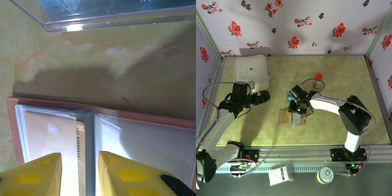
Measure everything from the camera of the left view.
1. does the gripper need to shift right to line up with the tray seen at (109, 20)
Yep
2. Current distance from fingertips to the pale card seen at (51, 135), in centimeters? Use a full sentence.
The distance separating the pale card seen at (51, 135) from the fingertips is 4.0 centimeters.
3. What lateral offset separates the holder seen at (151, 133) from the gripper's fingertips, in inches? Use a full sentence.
The TCP must translate sideways to align with the holder seen at (151, 133), by 1.6 inches to the right.
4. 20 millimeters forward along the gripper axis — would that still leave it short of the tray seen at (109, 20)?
Yep
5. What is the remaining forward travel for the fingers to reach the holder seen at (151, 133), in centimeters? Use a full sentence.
Projected onto the approach axis, the distance from the fingertips to the holder seen at (151, 133) comes to 0.8 centimeters.
